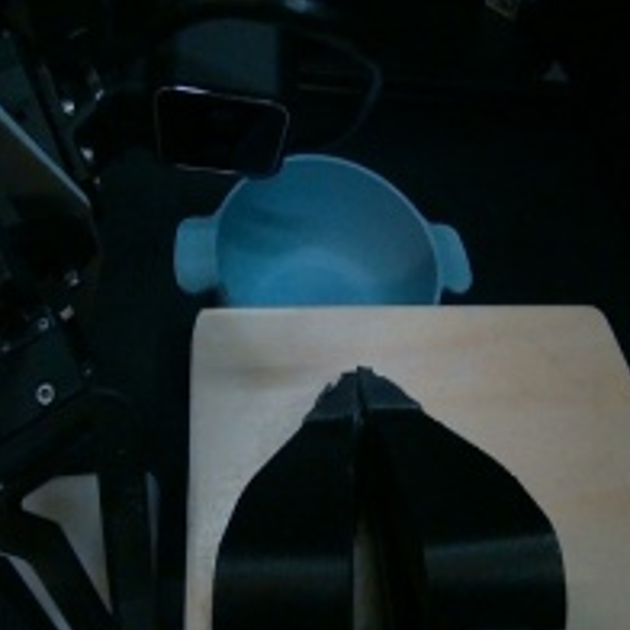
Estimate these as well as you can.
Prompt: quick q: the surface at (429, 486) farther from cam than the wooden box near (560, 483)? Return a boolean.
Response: false

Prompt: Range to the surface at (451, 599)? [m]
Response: about 0.069 meters

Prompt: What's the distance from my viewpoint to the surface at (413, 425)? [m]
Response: about 0.106 meters

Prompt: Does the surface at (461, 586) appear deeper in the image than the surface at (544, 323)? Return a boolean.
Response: false

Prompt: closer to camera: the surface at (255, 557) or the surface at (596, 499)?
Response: the surface at (255, 557)

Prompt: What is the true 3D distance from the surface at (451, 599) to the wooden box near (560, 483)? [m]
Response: about 0.092 meters

